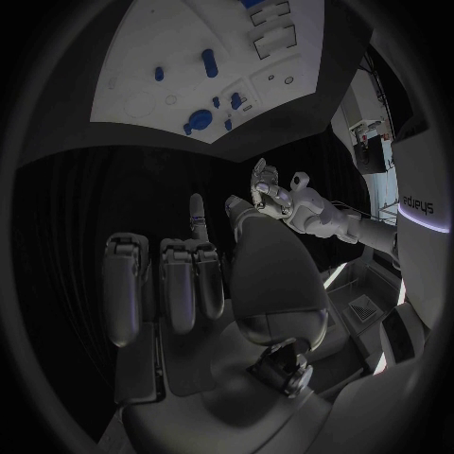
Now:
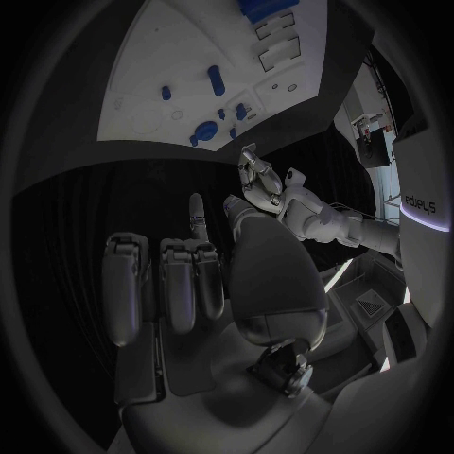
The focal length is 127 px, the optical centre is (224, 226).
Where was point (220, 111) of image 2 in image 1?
[215, 99]
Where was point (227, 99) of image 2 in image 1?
[222, 87]
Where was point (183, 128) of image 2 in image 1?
[177, 114]
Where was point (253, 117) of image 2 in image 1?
[249, 109]
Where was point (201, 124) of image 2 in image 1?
[196, 112]
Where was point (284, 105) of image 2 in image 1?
[280, 99]
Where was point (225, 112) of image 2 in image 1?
[220, 100]
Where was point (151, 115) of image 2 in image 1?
[145, 98]
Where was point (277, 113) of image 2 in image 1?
[274, 108]
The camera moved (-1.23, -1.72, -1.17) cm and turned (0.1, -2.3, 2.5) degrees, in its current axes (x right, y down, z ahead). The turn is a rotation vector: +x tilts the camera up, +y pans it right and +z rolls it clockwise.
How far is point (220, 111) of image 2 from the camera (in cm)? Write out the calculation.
In image 1: (215, 99)
Lens distortion: too large to triangulate
Depth by eye ≈ 24.0 cm
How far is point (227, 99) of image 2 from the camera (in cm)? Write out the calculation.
In image 1: (222, 87)
Lens distortion: too large to triangulate
Depth by eye ≈ 21.5 cm
